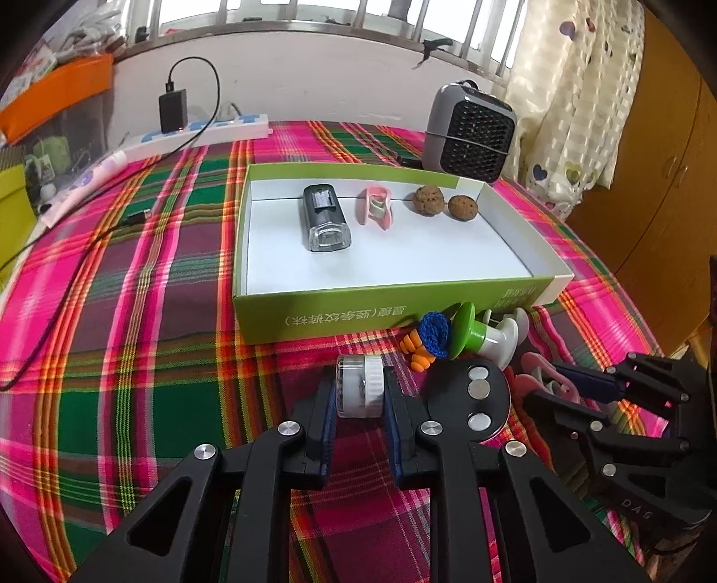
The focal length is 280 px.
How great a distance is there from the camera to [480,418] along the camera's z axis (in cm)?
10.4

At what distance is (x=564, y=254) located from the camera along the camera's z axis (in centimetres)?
27.1

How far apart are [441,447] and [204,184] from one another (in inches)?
11.25

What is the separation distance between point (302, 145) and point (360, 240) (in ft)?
0.747

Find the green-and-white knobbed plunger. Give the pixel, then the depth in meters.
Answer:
[479,335], 0.130 meters

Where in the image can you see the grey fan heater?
[468, 132]

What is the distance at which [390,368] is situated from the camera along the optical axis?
11.3 centimetres

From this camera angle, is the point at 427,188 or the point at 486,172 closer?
the point at 427,188

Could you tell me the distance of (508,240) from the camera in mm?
238

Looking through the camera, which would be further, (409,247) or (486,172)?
(486,172)

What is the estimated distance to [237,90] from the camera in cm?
37.7

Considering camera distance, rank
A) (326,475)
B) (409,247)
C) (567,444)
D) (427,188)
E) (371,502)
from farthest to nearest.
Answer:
1. (427,188)
2. (409,247)
3. (567,444)
4. (371,502)
5. (326,475)

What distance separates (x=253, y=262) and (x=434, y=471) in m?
0.152

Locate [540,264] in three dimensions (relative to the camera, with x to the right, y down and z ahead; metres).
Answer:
(0.161, -0.036, 0.204)

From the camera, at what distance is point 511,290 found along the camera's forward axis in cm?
15.3

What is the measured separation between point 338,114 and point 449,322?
554mm

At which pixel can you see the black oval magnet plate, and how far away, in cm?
(476,402), 11.0 cm

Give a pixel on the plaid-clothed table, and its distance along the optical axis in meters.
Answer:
[134,314], 0.125 meters

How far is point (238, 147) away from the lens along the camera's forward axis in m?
0.299

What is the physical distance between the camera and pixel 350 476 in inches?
3.92

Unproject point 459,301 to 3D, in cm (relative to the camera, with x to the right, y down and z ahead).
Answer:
(5.6, -0.2, 14.5)

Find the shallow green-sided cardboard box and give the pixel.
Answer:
(358, 309)
